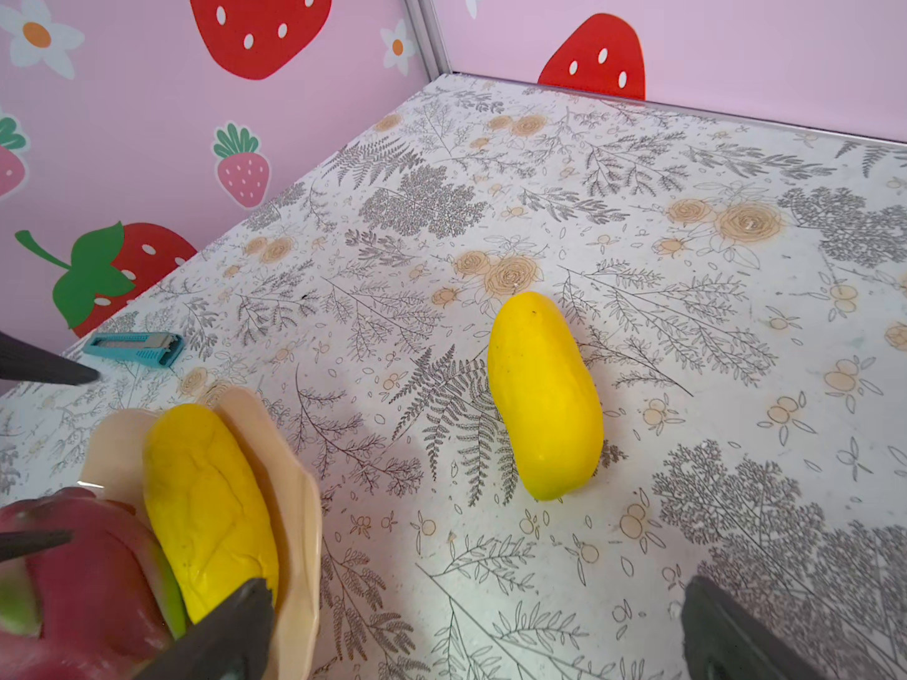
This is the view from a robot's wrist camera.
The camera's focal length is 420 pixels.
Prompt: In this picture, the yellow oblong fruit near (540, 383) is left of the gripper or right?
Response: right

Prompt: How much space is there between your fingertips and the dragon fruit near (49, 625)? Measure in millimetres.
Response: 198 mm

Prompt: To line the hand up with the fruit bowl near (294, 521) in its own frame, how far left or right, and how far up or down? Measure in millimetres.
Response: left by 84 mm, down by 65 mm

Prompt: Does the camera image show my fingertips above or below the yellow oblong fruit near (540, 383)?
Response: below

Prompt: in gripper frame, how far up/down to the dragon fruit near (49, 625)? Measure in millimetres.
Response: down by 81 mm

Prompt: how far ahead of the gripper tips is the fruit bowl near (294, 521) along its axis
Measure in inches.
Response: 3.4 in

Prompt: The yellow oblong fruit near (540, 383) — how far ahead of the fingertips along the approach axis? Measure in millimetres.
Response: 123 mm

